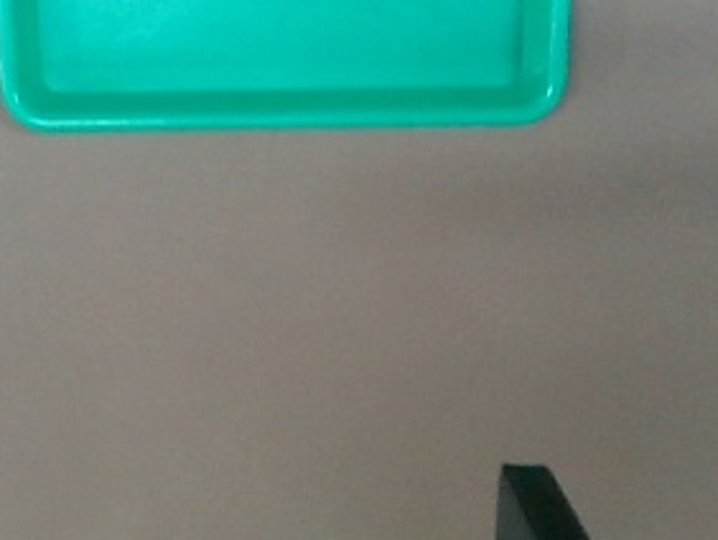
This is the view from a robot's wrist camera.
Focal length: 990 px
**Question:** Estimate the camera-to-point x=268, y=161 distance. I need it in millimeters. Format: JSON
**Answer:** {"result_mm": 614}

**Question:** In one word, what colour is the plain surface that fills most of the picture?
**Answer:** Grey

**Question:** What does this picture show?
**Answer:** It shows part of a shiny, shallow tray at the top of a plain surface, with a dark gripper-like tip at the bottom edge.

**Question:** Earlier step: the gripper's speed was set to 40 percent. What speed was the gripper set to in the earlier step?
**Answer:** 40 percent

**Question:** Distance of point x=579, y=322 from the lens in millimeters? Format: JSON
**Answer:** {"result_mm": 671}

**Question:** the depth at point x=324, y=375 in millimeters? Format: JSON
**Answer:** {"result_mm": 667}

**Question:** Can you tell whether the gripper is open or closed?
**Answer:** No, only one dark finger-like tip is in view, so it isn't clear whether the gripper is open or closed.

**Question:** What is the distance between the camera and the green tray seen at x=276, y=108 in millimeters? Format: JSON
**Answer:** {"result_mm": 590}

